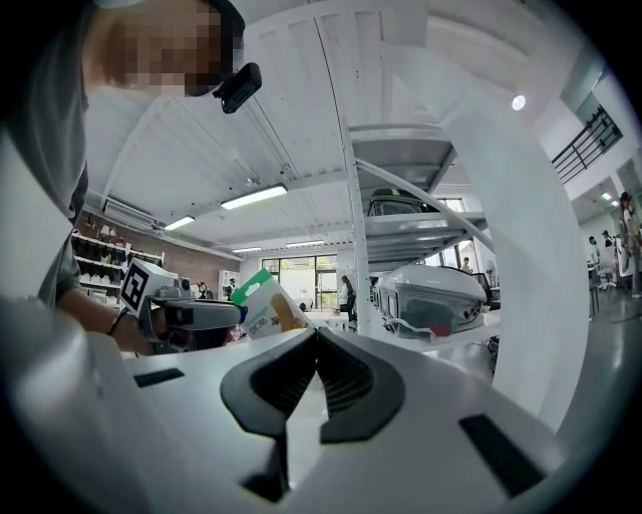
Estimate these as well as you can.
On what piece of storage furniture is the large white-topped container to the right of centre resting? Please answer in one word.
Shelf
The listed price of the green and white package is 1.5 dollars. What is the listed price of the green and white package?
1.5 dollars
The package at (263,306) and the surface at (428,232): which one is nearer to the camera?
The package at (263,306).
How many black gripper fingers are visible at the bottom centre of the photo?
There are two black gripper fingers.
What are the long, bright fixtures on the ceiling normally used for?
Lighting the room
